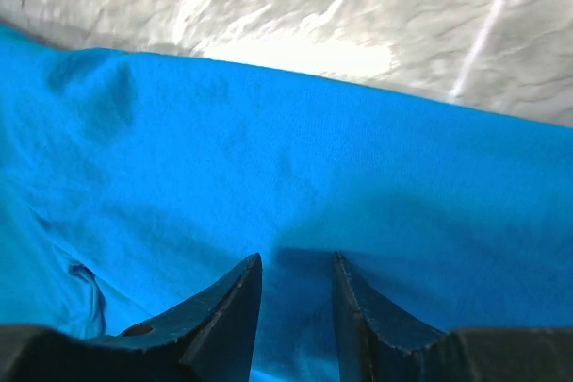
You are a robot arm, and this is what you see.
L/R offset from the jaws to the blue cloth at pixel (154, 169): 6 cm to the left
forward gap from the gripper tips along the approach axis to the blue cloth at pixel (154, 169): 4 cm
